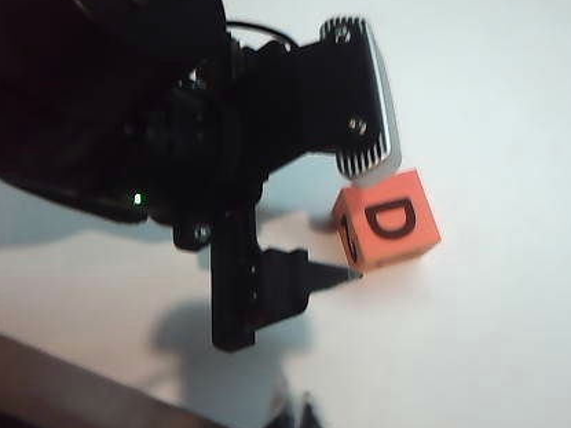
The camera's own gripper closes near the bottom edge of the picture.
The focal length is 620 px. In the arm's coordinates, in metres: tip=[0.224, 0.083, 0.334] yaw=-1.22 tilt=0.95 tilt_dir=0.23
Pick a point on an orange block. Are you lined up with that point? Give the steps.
Orange block: pixel (384, 219)
Spot straight below the gripper: (258, 425)
Offset right in the image ≈ 0.066 m
Offset up in the image ≈ 0.121 m
Image right, in the arm's axes = (cos(yaw), sin(yaw)) = (cos(-1.22), sin(-1.22)) = (0.344, -0.939)
Image up, in the arm's axes = (-sin(yaw), cos(yaw)) = (0.939, 0.344)
Move = offset right × image right + offset up × image up = 0.066 × (0.344, -0.939) + 0.121 × (0.939, 0.344) = (0.136, -0.020) m
Goal = tip + move = (0.224, 0.083) + (0.136, -0.020) = (0.360, 0.063) m
Distance to move = √(0.136² + (-0.020)²) = 0.137 m
Lined up (within 0.02 m)? 0.137 ≥ 0.02, so no
